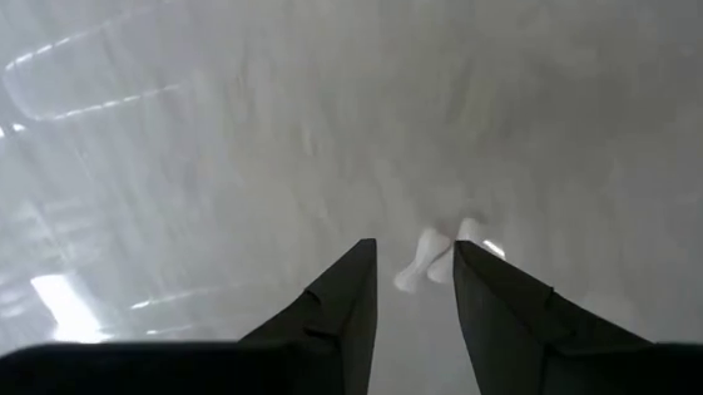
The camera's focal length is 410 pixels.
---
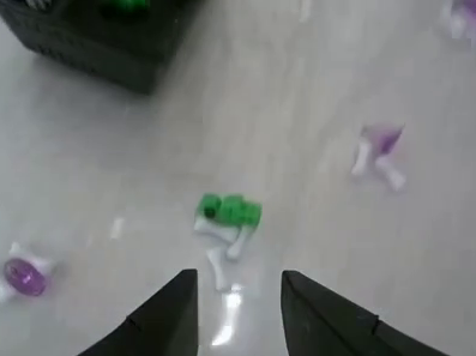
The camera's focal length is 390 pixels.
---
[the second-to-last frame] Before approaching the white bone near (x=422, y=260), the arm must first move 0.5 cm to the right and 1.6 cm down.
